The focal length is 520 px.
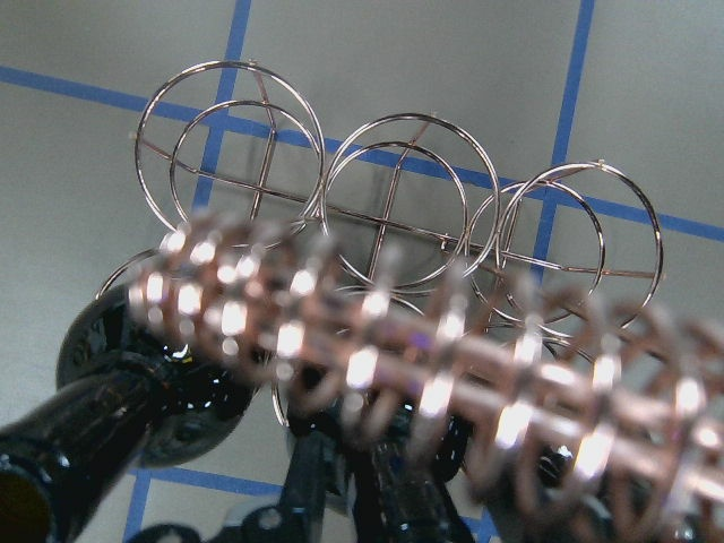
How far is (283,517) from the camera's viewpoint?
0.366ft

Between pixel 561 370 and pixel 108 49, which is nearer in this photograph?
pixel 561 370

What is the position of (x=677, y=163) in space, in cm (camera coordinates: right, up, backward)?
(22.1, 7.5, -37.3)

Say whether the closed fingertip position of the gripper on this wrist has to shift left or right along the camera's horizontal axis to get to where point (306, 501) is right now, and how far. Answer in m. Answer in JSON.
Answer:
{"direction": "left", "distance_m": 0.025}

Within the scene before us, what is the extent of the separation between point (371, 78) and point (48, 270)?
250 mm

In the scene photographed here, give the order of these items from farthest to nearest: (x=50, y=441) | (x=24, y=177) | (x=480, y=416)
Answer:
1. (x=24, y=177)
2. (x=480, y=416)
3. (x=50, y=441)

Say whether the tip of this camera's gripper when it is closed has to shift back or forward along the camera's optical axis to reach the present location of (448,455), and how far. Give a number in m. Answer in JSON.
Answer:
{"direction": "back", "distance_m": 0.018}

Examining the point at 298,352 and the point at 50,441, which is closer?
the point at 50,441

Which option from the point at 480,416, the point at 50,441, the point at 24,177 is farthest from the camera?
the point at 24,177

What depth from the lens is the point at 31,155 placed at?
13.40 inches

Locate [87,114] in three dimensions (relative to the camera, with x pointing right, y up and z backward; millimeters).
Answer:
(-185, 101, -343)

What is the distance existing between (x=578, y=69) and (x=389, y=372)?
318 mm

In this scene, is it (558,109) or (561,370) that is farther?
(558,109)

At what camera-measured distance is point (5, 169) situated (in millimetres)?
339

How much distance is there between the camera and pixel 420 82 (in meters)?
0.359

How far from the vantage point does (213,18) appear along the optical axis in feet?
1.143

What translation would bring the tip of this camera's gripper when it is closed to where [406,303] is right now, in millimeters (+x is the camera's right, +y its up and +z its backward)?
(15, 36, -193)

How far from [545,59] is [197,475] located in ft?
1.224

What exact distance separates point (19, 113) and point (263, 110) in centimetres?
15.8

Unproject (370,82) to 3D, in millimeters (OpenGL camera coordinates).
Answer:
(1, 127, -357)

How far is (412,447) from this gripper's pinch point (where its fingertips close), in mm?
17

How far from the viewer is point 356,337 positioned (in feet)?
0.454

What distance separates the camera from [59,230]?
0.342 metres

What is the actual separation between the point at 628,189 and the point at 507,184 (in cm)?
8.8

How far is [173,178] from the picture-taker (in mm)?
347

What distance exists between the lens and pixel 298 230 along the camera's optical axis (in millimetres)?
345

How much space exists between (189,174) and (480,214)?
19.9cm
